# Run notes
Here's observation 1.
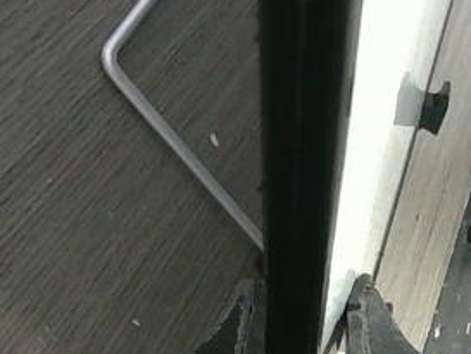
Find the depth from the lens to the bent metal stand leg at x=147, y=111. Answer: 245mm
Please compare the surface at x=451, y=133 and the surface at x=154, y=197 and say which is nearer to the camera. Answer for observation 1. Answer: the surface at x=154, y=197
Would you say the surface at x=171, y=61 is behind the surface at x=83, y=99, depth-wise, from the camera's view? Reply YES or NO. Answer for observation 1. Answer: YES
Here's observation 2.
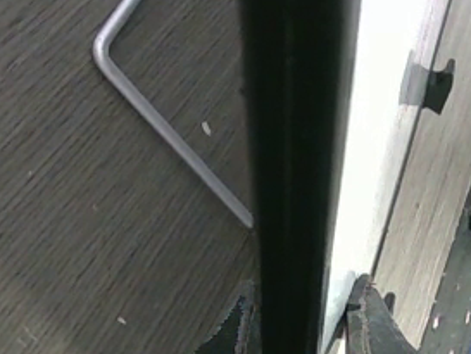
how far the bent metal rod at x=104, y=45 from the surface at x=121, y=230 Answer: 59mm
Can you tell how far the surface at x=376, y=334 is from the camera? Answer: 107mm
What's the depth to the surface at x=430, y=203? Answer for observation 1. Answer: 414mm
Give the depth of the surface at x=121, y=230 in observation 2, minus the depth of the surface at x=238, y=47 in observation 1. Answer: -72mm
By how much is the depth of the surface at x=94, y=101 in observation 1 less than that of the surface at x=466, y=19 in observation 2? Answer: 259mm
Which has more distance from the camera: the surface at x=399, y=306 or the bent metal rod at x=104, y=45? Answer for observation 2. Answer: the surface at x=399, y=306
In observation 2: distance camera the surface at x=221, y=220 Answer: 256mm
